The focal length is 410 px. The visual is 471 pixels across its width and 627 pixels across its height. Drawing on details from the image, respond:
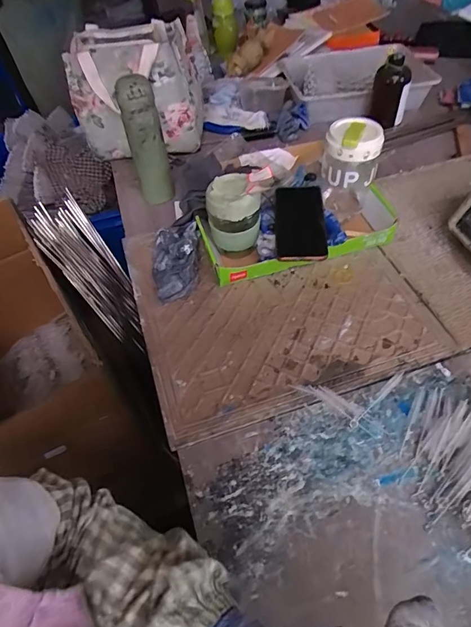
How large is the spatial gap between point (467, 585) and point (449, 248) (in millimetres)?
461

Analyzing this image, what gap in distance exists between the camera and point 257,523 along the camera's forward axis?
0.43 meters

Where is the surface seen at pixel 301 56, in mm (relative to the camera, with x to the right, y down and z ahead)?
(166, -650, 1030)

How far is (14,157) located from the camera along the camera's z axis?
112.7 centimetres

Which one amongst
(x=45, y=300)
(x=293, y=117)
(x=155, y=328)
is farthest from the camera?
(x=45, y=300)

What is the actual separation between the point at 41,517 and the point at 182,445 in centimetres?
20.1

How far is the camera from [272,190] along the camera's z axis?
679 millimetres

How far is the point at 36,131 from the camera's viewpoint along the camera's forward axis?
43.71 inches

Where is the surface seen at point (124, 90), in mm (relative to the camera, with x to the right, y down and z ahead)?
(-174, -349, 637)

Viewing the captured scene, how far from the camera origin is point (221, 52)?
1.22 m

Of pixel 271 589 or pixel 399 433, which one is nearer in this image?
pixel 271 589

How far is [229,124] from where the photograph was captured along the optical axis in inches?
36.50

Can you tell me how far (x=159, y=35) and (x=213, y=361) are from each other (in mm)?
635

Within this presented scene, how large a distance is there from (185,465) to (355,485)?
0.627 feet

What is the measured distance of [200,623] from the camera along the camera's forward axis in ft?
0.90

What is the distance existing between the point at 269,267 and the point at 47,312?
67.8 cm

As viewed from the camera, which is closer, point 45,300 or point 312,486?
point 312,486

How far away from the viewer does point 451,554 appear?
1.301ft

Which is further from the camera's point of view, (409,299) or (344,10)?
(344,10)

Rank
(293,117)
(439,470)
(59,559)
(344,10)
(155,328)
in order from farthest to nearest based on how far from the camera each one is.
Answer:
(344,10), (293,117), (155,328), (439,470), (59,559)

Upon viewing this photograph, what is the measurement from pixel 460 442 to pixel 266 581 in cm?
25.5

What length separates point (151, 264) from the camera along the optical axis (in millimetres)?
660

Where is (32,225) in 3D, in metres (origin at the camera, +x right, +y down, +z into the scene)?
(-0.382, -0.166, 0.767)
